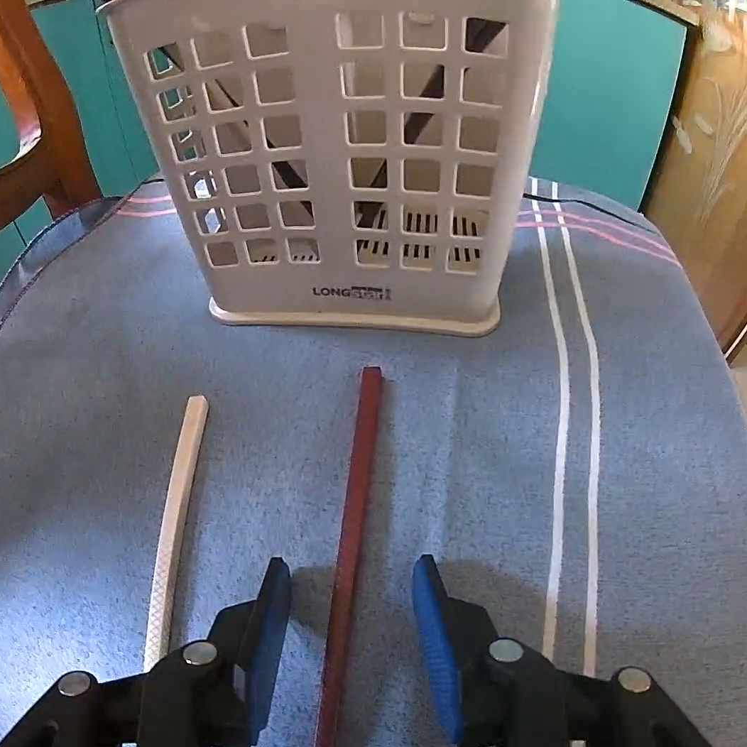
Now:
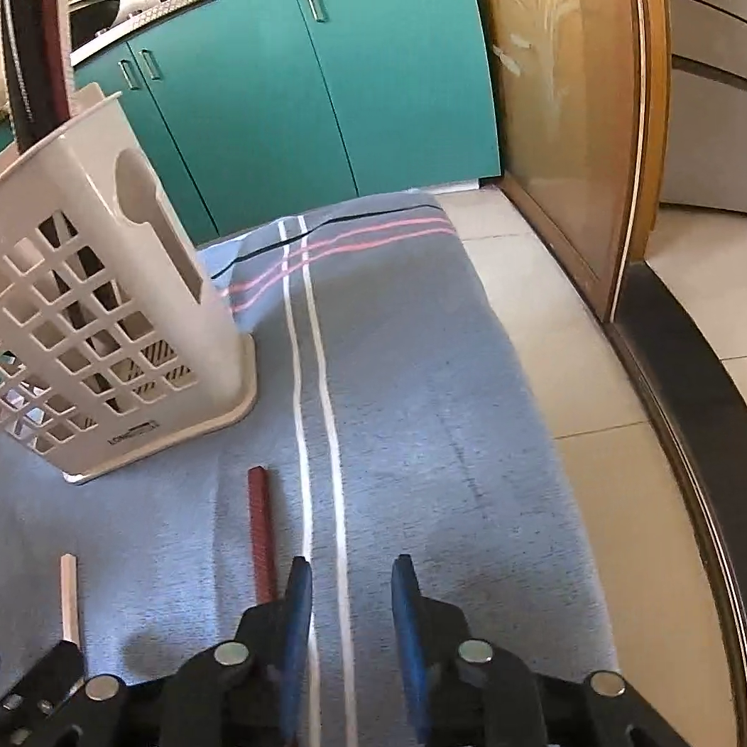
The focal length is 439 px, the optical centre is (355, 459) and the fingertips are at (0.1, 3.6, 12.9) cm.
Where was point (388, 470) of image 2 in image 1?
[646, 449]
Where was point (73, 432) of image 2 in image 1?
[278, 257]
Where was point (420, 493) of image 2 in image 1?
[673, 481]
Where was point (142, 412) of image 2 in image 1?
[386, 274]
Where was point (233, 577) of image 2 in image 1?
[468, 500]
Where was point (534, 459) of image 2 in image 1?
out of view
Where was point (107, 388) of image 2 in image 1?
[377, 226]
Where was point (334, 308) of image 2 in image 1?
[592, 280]
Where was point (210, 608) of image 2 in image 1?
[433, 528]
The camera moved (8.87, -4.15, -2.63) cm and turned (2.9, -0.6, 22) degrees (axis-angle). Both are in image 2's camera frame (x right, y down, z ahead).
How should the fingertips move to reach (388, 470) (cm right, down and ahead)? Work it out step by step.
In image 1: (646, 449)
Lens distortion: too large to triangulate
Depth by eye ≈ 16.2 cm
Right of the camera = (x − centre x) × depth ÷ focal length = (388 − 355) × 16.2 ÷ 439 = 1.2 cm
Down from the camera = (y − centre y) × depth ÷ focal length = (470 − 459) × 16.2 ÷ 439 = 0.4 cm
From the fingertips = (right, down, depth) − fingertips = (1.2, 0.4, 16.2) − (0.1, 3.6, 12.9) = (1.1, -3.2, 3.3) cm
Between the fingers? no
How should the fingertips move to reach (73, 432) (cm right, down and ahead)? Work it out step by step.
In image 1: (278, 257)
Lens distortion: too large to triangulate
Depth by eye ≈ 18.9 cm
Right of the camera ≈ -14.3 cm
Down from the camera ≈ -1.4 cm
From the fingertips = (right, down, depth) − fingertips = (-14.3, -1.4, 18.9) − (0.1, 3.6, 12.9) = (-14.4, -5.0, 6.0) cm
Between the fingers? no
